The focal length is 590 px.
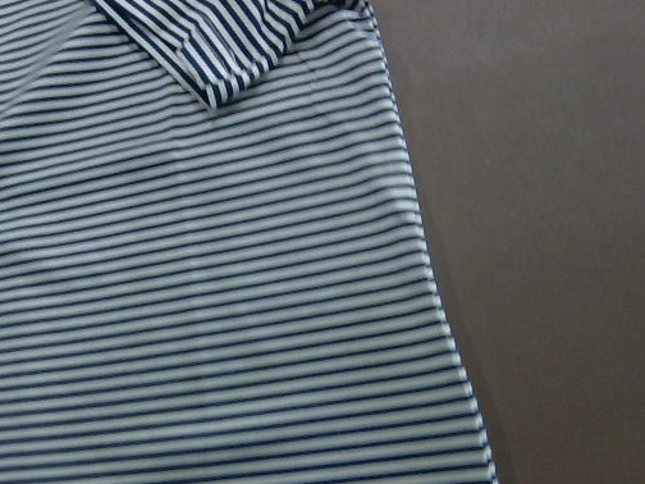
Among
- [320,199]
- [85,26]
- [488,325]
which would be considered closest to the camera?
[488,325]

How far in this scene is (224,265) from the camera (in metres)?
0.276

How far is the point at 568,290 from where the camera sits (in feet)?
0.816

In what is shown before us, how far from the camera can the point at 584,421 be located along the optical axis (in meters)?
0.237

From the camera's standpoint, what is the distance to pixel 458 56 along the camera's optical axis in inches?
11.06

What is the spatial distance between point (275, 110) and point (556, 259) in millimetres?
145

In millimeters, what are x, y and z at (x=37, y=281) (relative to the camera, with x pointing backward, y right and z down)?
(-293, -144, 20)

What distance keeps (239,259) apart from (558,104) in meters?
0.159

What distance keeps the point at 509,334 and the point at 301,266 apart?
9.3 cm

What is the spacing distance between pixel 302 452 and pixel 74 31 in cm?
25.6

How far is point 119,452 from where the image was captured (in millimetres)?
265

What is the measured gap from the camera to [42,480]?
0.268m

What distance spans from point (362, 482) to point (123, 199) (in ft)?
0.576

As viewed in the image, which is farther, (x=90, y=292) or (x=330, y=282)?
(x=90, y=292)

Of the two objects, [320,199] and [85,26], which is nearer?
[320,199]

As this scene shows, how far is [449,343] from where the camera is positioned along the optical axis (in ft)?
0.825

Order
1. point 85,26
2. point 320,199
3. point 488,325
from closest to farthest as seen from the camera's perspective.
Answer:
point 488,325, point 320,199, point 85,26

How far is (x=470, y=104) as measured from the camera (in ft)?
0.901

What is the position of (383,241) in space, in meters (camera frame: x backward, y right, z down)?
(-0.266, 0.027, 0.000)

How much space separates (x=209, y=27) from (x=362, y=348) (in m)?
0.181

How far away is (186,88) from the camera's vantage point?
0.991 ft

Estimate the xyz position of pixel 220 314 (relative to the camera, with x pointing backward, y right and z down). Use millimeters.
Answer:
(-271, -47, 33)
